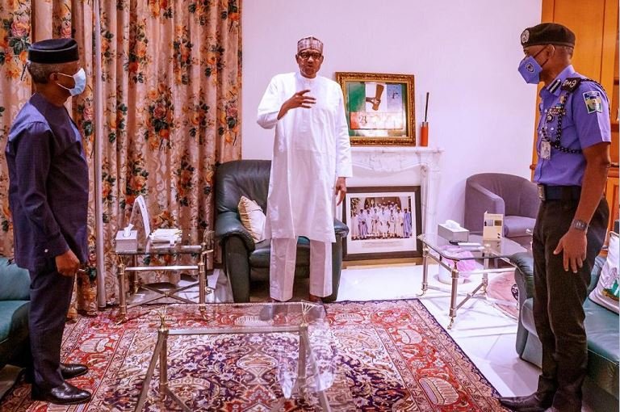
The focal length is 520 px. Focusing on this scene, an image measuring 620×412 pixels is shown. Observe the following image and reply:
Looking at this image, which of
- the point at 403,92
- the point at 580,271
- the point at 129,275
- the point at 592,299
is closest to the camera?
the point at 580,271

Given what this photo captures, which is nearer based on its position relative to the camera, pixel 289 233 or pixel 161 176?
pixel 289 233

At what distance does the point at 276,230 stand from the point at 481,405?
1.43 metres

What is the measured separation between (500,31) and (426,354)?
3.23 meters

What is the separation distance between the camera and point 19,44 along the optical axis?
2635mm

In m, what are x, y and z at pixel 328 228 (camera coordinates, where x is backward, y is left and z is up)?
(-3.08, -0.11, -0.13)

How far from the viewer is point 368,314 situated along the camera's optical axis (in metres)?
3.28

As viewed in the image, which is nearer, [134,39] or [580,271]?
[580,271]

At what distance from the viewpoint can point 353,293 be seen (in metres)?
3.74

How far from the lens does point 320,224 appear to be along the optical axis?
10.1 ft

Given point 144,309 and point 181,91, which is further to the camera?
point 181,91

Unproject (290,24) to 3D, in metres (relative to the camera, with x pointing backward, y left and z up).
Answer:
(-4.29, 0.16, 1.51)

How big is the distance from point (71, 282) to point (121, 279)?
0.88 metres

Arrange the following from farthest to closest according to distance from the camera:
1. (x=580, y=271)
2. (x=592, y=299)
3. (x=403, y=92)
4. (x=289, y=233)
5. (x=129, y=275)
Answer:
(x=403, y=92), (x=129, y=275), (x=289, y=233), (x=592, y=299), (x=580, y=271)

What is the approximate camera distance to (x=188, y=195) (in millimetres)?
4004

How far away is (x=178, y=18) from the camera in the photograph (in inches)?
148

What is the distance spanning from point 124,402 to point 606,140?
2.01 m

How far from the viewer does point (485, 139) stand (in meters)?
4.78

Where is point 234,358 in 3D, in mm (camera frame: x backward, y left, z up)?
(-2248, 329, -663)

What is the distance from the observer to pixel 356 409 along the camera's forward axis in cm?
219

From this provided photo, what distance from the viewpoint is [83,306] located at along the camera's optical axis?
3.20 m

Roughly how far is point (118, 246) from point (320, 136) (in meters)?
1.36

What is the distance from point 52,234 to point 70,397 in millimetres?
737
